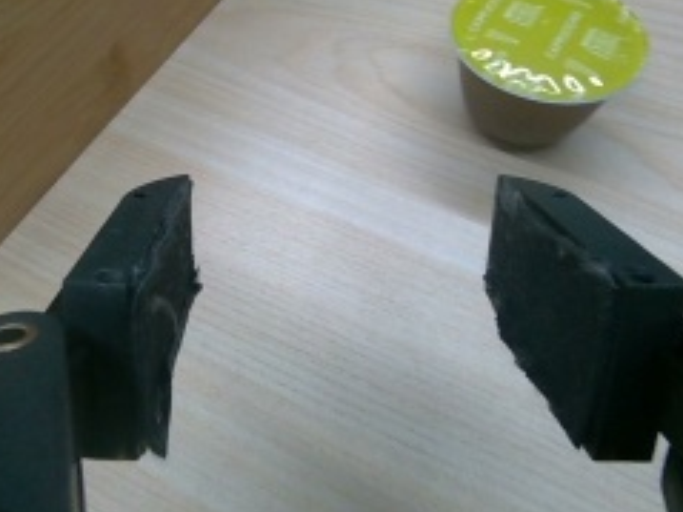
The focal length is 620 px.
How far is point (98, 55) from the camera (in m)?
0.187
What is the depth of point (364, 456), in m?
0.140
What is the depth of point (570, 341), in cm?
7.6
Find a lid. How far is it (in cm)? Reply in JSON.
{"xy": [552, 41], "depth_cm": 16.6}
